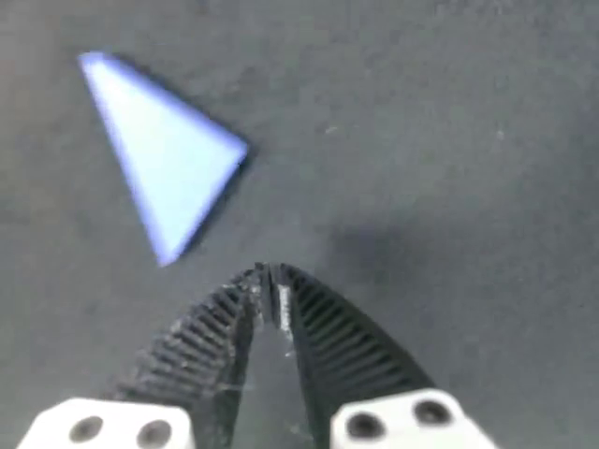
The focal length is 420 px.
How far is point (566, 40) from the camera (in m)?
0.119
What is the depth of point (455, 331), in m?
0.163
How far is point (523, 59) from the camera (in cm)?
12.1
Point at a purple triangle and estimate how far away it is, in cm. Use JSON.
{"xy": [165, 154], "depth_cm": 12.5}
